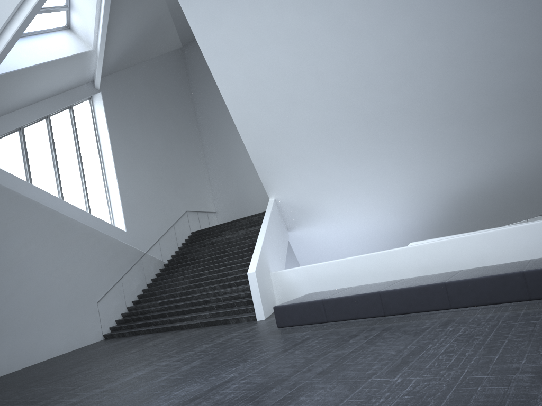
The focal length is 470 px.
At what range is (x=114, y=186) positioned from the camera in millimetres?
18816

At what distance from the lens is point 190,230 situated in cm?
2349

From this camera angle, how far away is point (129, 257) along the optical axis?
1835 cm

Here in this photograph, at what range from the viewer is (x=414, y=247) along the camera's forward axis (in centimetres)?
1162

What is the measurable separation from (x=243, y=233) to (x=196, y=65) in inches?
486

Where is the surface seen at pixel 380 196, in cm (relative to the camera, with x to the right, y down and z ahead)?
(366, -20, 1562)

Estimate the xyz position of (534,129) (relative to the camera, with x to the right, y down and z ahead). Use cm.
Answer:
(632, -177, 1127)

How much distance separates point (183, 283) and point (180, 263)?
273cm

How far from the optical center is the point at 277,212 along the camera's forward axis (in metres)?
18.0

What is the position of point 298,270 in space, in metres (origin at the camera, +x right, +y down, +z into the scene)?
(0.80, 1.95, 13.55)

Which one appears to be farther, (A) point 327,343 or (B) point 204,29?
(B) point 204,29

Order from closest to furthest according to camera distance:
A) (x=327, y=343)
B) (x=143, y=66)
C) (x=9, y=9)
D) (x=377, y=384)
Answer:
(x=377, y=384) < (x=327, y=343) < (x=9, y=9) < (x=143, y=66)

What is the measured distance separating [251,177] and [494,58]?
53.4 ft

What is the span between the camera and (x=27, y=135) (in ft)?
51.7

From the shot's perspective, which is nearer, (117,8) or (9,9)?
(9,9)

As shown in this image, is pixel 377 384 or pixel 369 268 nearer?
pixel 377 384

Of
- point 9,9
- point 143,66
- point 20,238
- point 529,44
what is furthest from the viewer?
point 143,66

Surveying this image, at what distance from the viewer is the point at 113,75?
20.3 meters

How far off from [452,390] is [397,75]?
8.68 meters

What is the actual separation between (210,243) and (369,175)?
8330mm

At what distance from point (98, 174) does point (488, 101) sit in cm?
1432

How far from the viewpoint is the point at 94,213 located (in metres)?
18.0

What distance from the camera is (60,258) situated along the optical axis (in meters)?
15.0
